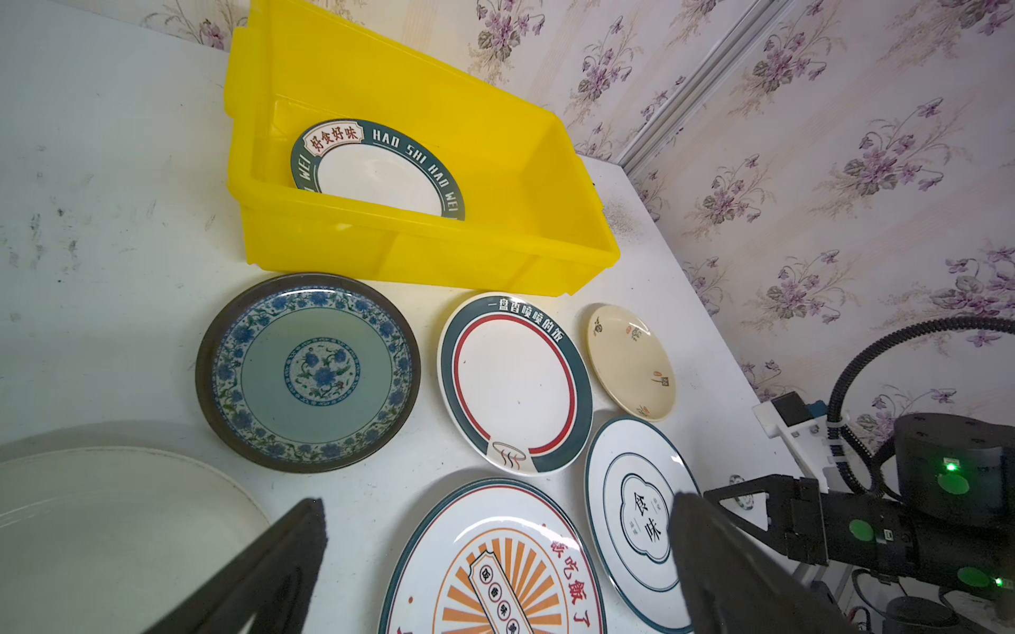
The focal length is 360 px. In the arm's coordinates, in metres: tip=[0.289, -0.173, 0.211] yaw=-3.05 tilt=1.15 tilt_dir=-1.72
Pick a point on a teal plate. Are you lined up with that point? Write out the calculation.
Teal plate: pixel (308, 355)
Spot straight below the gripper: (358, 562)
Error right in the image ≈ -0.068 m
Error up in the image ≈ 0.127 m
Image right, in the arm's axes = (cos(yaw), sin(yaw)) = (cos(-3.05), sin(-3.05)) = (-0.996, -0.091)
Image up, in the arm's axes = (-sin(yaw), cos(yaw)) = (0.091, -0.996)
Move = error right * image right + error up * image up = -0.068 * (-0.996, -0.091) + 0.127 * (0.091, -0.996) = (0.079, -0.120) m
Goal = tip + move = (0.289, -0.173) + (0.079, -0.120) = (0.368, -0.293) m
Length of the move = sqrt(0.079^2 + (-0.120)^2) = 0.144 m
Lined up (within 0.02 m)? 0.144 >= 0.02, so no
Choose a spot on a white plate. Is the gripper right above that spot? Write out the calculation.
White plate: pixel (125, 522)
Spot straight below the gripper: (358, 562)
Error right in the image ≈ -0.128 m
Error up in the image ≈ 0.015 m
Image right, in the arm's axes = (cos(yaw), sin(yaw)) = (cos(-3.05), sin(-3.05)) = (-0.996, -0.091)
Image up, in the arm's axes = (-sin(yaw), cos(yaw)) = (0.091, -0.996)
Move = error right * image right + error up * image up = -0.128 * (-0.996, -0.091) + 0.015 * (0.091, -0.996) = (0.129, -0.003) m
Goal = tip + move = (0.289, -0.173) + (0.129, -0.003) = (0.418, -0.176) m
Length of the move = sqrt(0.129^2 + (-0.003)^2) = 0.129 m
Lined up (within 0.02 m)? 0.129 >= 0.02, so no
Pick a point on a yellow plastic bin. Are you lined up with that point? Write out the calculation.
Yellow plastic bin: pixel (312, 69)
Spot straight below the gripper: (358, 562)
Error right in the image ≈ -0.145 m
Error up in the image ≈ 0.402 m
Image right, in the arm's axes = (cos(yaw), sin(yaw)) = (cos(-3.05), sin(-3.05)) = (-0.996, -0.091)
Image up, in the arm's axes = (-sin(yaw), cos(yaw)) = (0.091, -0.996)
Move = error right * image right + error up * image up = -0.145 * (-0.996, -0.091) + 0.402 * (0.091, -0.996) = (0.181, -0.387) m
Goal = tip + move = (0.289, -0.173) + (0.181, -0.387) = (0.470, -0.560) m
Length of the move = sqrt(0.181^2 + (-0.387)^2) = 0.427 m
Lined up (within 0.02 m)? 0.427 >= 0.02, so no
